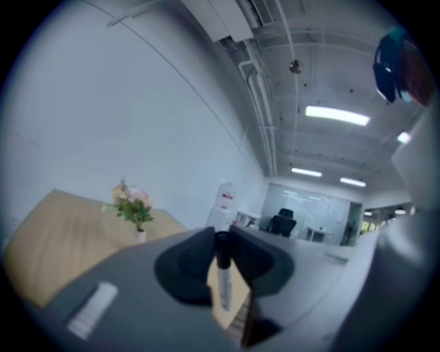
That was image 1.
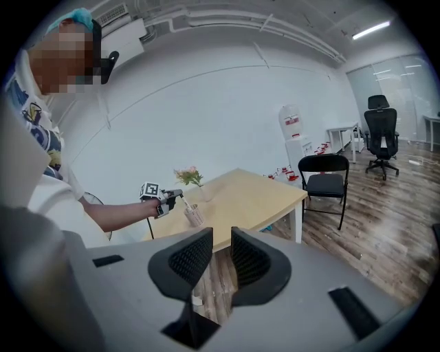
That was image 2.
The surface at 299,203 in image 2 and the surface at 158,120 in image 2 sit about 157 cm from each other.
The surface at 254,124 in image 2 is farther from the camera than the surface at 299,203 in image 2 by 86 cm.
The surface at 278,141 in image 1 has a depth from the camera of 366 cm.
